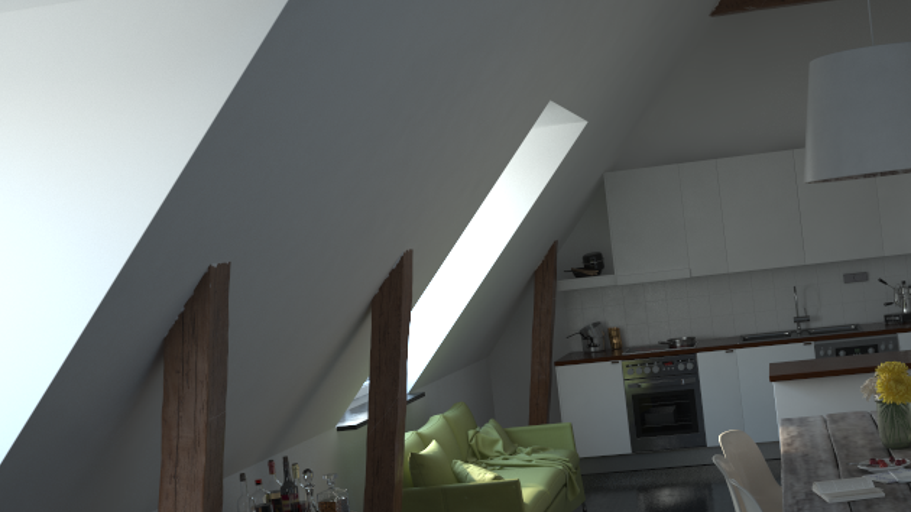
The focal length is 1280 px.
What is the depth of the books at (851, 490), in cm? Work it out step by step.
Opposite edges: (815, 494), (875, 485)
Actual span ≈ 22.3 cm
Span in the image = √((875 − 815)² + (494 − 485)²) = 61 px
Depth = focal length × actual span ÷ span in the image = 1280 × 22.3 ÷ 61 = 467.9 cm
